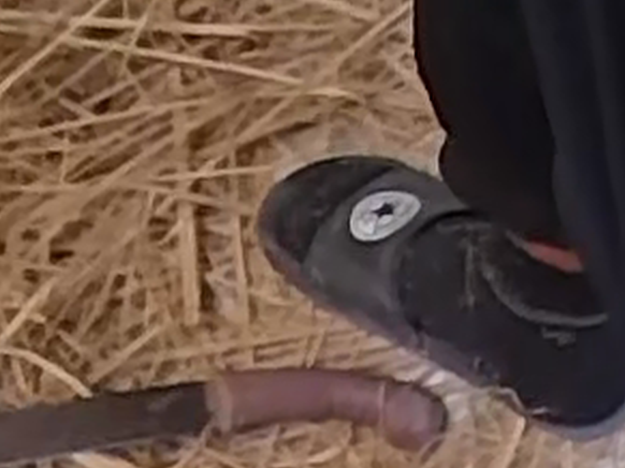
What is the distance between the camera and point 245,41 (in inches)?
34.73

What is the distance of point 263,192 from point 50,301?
150 millimetres

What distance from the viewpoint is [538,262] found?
669 mm

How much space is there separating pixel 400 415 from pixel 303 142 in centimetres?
19.6

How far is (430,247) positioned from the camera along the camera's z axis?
2.486 ft

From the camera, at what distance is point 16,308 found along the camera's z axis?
0.794 meters

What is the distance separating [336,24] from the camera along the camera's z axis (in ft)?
2.915

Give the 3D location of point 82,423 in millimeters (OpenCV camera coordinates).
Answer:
(-123, 102, 760)

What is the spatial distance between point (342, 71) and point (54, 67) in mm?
181

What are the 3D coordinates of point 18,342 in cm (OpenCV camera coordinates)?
(-16.3, 6.0, 79.0)

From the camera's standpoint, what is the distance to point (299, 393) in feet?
2.560

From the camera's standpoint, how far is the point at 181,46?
2.867 feet

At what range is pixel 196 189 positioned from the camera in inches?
33.20

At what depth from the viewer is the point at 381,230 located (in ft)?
2.597

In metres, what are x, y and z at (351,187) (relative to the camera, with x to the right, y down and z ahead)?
(0.024, -0.029, 0.831)

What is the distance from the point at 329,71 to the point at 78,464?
0.289m
